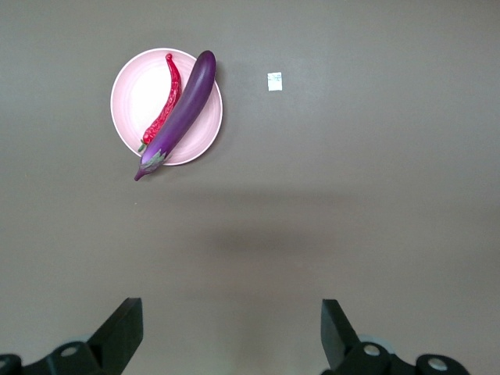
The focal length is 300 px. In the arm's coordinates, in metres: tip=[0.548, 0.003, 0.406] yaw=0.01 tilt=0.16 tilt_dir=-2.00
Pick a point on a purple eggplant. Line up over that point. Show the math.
Purple eggplant: pixel (184, 113)
Where the gripper would land: (261, 173)
Error right in the image ≈ -0.122 m
Error up in the image ≈ 0.110 m
Image right, in the arm's axes = (cos(yaw), sin(yaw)) = (cos(0.01), sin(0.01)) = (1.000, 0.010)
Image up, in the arm's axes = (-sin(yaw), cos(yaw)) = (-0.010, 1.000)
Move = error right × image right + error up × image up = -0.122 × (1.000, 0.010) + 0.110 × (-0.010, 1.000) = (-0.123, 0.109) m
New position = tip + move = (0.548, 0.003) + (-0.123, 0.109) = (0.425, 0.112) m
Length of the move = √((-0.123)² + 0.109²) = 0.164 m
Already lined up (within 0.02 m)? 0.164 ≥ 0.02, so no
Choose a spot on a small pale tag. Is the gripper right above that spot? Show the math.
Small pale tag: pixel (275, 83)
Where the gripper would land: (261, 173)
Error right in the image ≈ 0.026 m
Error up in the image ≈ 0.160 m
Image right, in the arm's axes = (cos(yaw), sin(yaw)) = (cos(0.01), sin(0.01)) = (1.000, 0.010)
Image up, in the arm's axes = (-sin(yaw), cos(yaw)) = (-0.010, 1.000)
Move = error right × image right + error up × image up = 0.026 × (1.000, 0.010) + 0.160 × (-0.010, 1.000) = (0.024, 0.160) m
New position = tip + move = (0.548, 0.003) + (0.024, 0.160) = (0.572, 0.163) m
Length of the move = √(0.024² + 0.160²) = 0.162 m
Lined up (within 0.02 m)? 0.162 ≥ 0.02, so no
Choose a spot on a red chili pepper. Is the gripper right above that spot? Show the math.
Red chili pepper: pixel (150, 133)
Where the gripper would land: (261, 173)
Error right in the image ≈ -0.194 m
Error up in the image ≈ 0.078 m
Image right, in the arm's axes = (cos(yaw), sin(yaw)) = (cos(0.01), sin(0.01)) = (1.000, 0.010)
Image up, in the arm's axes = (-sin(yaw), cos(yaw)) = (-0.010, 1.000)
Move = error right × image right + error up × image up = -0.194 × (1.000, 0.010) + 0.078 × (-0.010, 1.000) = (-0.195, 0.076) m
New position = tip + move = (0.548, 0.003) + (-0.195, 0.076) = (0.353, 0.079) m
Length of the move = √((-0.195)² + 0.076²) = 0.209 m
Lined up (within 0.02 m)? 0.209 ≥ 0.02, so no
